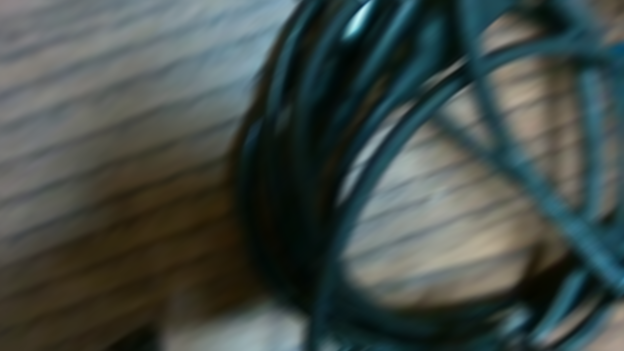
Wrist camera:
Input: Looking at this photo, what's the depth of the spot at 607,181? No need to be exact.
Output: roughly 13 centimeters
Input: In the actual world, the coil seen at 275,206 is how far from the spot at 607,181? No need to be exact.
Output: roughly 10 centimeters
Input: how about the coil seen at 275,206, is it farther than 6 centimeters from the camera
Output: yes
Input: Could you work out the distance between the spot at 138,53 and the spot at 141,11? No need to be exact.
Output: roughly 1 centimeter
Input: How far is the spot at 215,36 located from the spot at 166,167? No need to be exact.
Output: roughly 3 centimeters
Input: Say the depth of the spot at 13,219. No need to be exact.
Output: roughly 10 centimeters
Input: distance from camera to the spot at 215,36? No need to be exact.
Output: roughly 11 centimeters
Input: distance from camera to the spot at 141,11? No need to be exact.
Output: roughly 11 centimeters
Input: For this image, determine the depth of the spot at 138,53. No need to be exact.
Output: roughly 11 centimeters
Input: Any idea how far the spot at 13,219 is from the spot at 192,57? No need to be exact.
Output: roughly 5 centimeters
